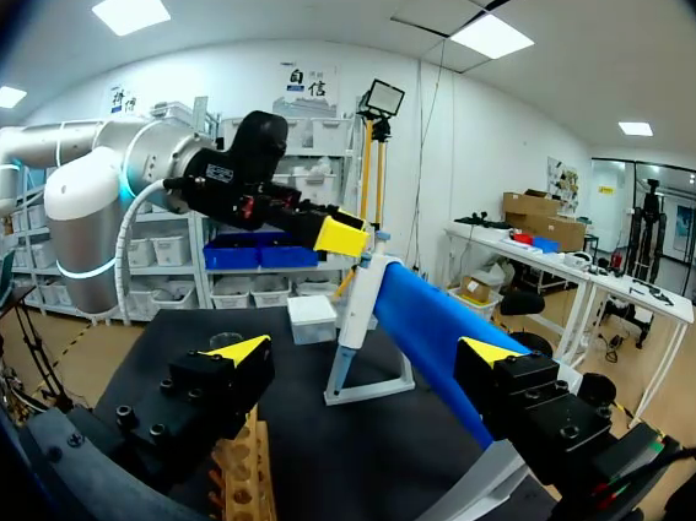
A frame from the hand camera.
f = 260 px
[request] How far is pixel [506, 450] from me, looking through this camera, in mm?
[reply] Looks like 96 millimeters.
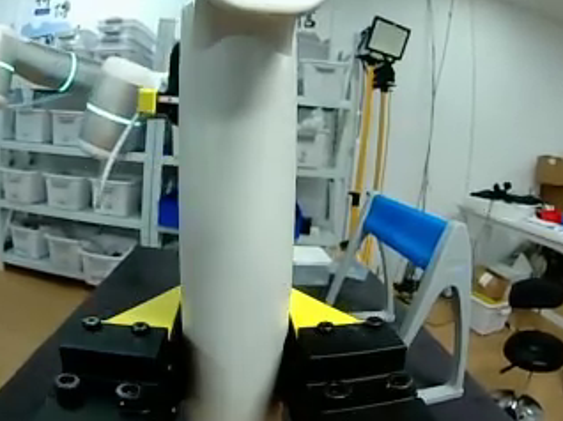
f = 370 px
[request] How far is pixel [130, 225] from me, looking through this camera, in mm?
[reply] Looks like 2186 millimeters.
